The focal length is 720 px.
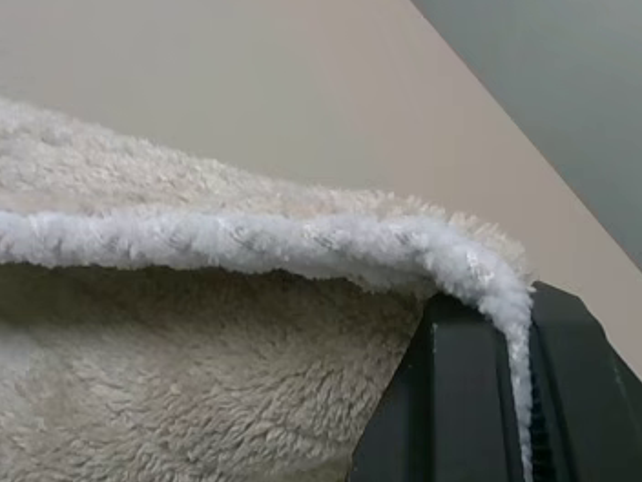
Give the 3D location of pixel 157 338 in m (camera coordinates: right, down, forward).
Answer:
(-0.023, 0.014, 0.105)

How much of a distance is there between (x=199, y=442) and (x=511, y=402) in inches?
1.79

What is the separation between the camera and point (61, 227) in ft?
0.300

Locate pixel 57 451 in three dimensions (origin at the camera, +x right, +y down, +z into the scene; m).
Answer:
(-0.036, 0.029, 0.104)

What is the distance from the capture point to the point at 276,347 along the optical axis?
3.78 inches

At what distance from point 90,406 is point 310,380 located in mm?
34

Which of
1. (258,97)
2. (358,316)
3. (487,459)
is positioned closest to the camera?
(487,459)

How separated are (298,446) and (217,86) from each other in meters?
0.336

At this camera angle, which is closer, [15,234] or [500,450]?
[500,450]

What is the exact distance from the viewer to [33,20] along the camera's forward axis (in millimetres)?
351

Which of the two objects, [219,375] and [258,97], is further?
[258,97]

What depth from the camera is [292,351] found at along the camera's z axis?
0.095 m

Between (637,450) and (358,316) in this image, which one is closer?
(637,450)

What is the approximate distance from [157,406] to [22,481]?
0.023 metres

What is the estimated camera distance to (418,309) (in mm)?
89

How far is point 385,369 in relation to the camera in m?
0.089

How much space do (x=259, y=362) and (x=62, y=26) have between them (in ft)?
1.026

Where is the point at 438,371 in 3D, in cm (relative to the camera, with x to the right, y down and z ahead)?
(1.2, 1.3, 6.9)

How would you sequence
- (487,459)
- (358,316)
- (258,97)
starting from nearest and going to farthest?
(487,459), (358,316), (258,97)

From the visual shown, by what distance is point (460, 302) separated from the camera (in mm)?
77

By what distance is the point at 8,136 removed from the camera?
122mm

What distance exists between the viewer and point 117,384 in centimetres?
10.4
